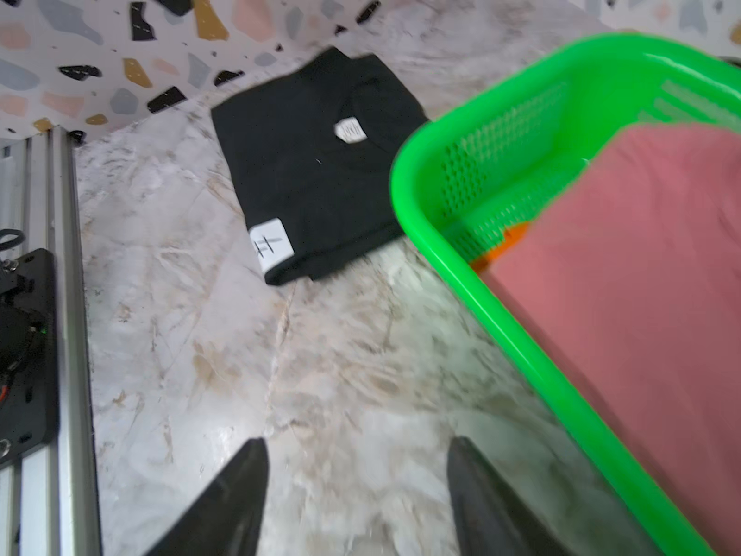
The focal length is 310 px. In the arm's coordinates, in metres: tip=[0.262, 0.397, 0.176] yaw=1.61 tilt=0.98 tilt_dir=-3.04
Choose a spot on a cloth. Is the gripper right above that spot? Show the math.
Cloth: at (311, 180)
Going straight down, the gripper lands at: (381, 460)
Gap right in the picture ≈ -0.068 m
Gap up in the picture ≈ 0.249 m
Picture right, in the arm's axes = (cos(yaw), sin(yaw)) = (cos(1.61), sin(1.61)) = (-0.039, 0.999)
Picture up, in the arm's axes = (-sin(yaw), cos(yaw)) = (-0.999, -0.039)
Move = gap right * picture right + gap up * picture up = -0.068 * (-0.039, 0.999) + 0.249 * (-0.999, -0.039) = (-0.246, -0.078) m
Target = tip + move = (0.262, 0.397) + (-0.246, -0.078) = (0.016, 0.319) m
Length of the move = sqrt((-0.246)^2 + (-0.078)^2) = 0.258 m
Lined up (within 0.02 m)? 0.258 >= 0.02, so no
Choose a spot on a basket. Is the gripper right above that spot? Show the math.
Basket: at (481, 168)
Going straight down, the gripper lands at: (381, 460)
Gap right in the picture ≈ 0.097 m
Gap up in the picture ≈ 0.212 m
Picture right, in the arm's axes = (cos(yaw), sin(yaw)) = (cos(1.61), sin(1.61)) = (-0.039, 0.999)
Picture up, in the arm's axes = (-sin(yaw), cos(yaw)) = (-0.999, -0.039)
Move = gap right * picture right + gap up * picture up = 0.097 * (-0.039, 0.999) + 0.212 * (-0.999, -0.039) = (-0.216, 0.089) m
Target = tip + move = (0.262, 0.397) + (-0.216, 0.089) = (0.046, 0.486) m
Length of the move = sqrt((-0.216)^2 + 0.089^2) = 0.234 m
Lined up (within 0.02 m)? 0.234 >= 0.02, so no
